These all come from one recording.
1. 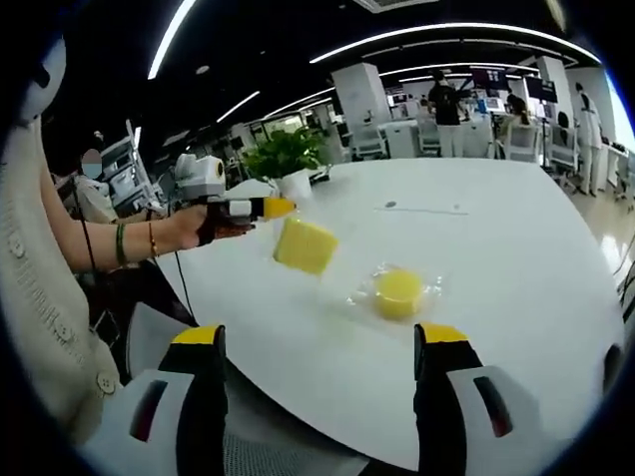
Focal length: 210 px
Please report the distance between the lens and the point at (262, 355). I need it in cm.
31.7

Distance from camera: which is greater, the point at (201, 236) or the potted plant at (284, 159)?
potted plant at (284, 159)

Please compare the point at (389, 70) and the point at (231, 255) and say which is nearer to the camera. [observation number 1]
point at (231, 255)

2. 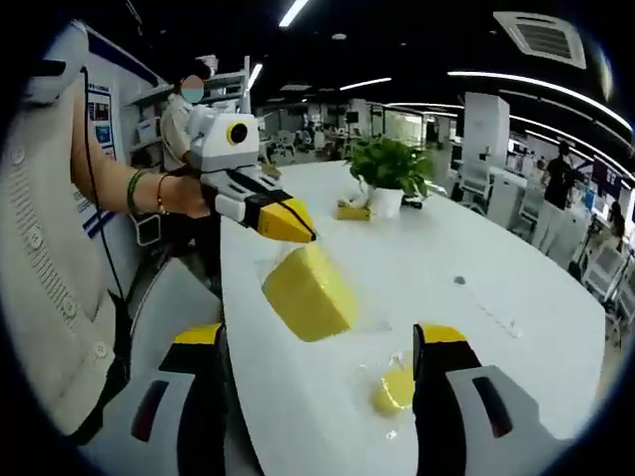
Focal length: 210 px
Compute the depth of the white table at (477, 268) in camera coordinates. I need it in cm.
52.3

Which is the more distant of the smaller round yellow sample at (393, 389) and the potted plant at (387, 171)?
potted plant

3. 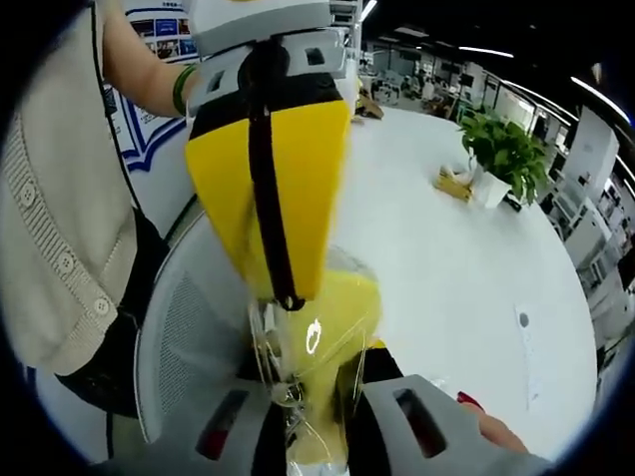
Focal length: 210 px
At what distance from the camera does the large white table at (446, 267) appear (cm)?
41.2

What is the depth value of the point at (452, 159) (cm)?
80.1

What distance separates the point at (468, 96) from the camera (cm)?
331.6

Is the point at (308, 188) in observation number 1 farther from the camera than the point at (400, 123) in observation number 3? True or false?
false

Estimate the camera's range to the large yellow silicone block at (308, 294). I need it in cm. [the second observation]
19.1

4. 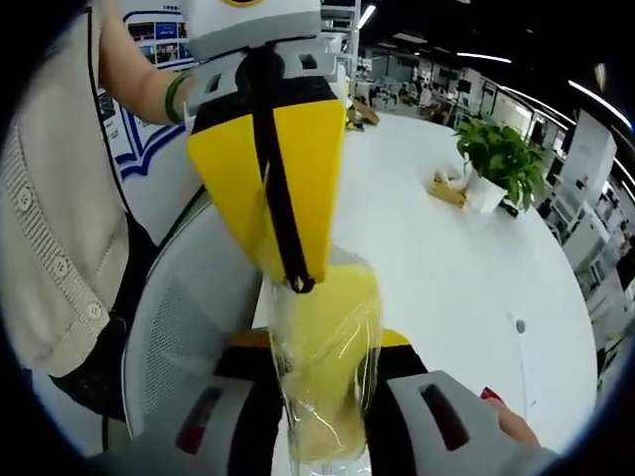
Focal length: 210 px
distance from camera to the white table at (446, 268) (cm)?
41.9

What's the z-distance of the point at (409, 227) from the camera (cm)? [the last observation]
51.3

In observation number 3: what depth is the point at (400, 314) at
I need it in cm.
34.8

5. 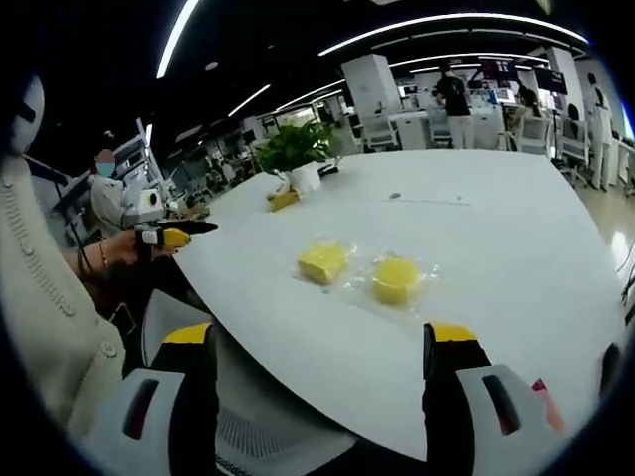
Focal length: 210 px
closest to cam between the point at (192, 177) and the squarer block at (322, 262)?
squarer block at (322, 262)

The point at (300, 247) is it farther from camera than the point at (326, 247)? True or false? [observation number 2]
false

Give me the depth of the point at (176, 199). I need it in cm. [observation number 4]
141.3

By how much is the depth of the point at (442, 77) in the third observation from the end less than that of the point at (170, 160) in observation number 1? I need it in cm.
101.0

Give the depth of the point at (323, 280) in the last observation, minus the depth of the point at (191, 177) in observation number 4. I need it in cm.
-112.5

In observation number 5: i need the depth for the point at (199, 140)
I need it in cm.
480.7

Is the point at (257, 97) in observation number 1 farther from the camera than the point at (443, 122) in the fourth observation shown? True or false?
true

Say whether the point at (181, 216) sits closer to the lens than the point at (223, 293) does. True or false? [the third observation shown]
false

